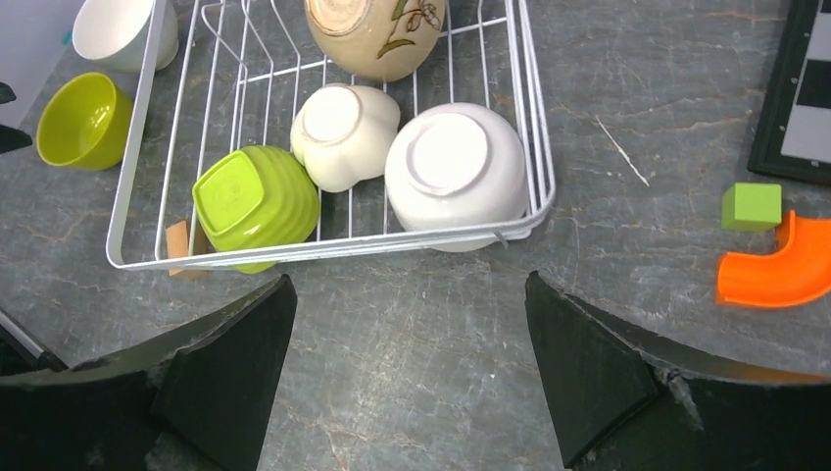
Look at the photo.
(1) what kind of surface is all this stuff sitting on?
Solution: a grey, marble-look surface with veins
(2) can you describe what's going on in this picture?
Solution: a white wire rack holds several upside-down bowls in green, cream, white and tan, with a couple more bowls off to the left. on the right there's a green cube, a curved orange piece and part of a black-bordered board. the dark jaws of a gripper reach in from the bottom.
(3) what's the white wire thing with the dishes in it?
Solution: a dish rack
(4) Tell me which way, left or right, the TCP should go for the green cube near (752, 206).
Solution: Should be right.
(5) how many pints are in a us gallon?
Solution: there are 8 pints in a us gallon.
